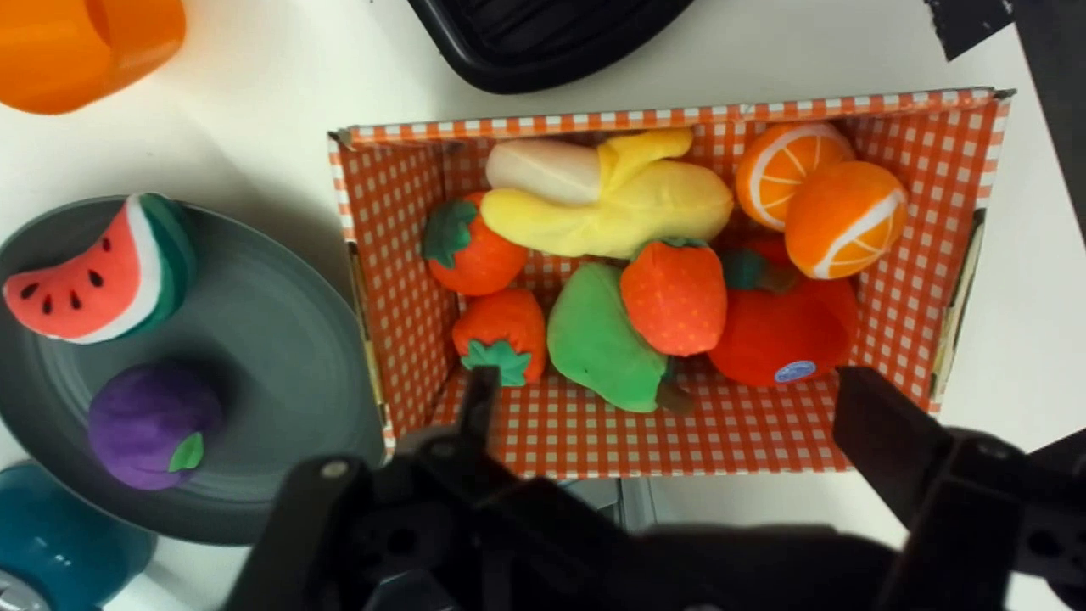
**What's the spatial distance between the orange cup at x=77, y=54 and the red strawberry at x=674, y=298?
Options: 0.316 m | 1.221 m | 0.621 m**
0.316 m

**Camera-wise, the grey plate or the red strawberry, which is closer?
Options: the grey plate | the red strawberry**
the red strawberry

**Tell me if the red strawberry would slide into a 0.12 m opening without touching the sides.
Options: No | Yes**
Yes

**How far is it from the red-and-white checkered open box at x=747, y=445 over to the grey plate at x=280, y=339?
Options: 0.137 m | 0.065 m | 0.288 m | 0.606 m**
0.288 m

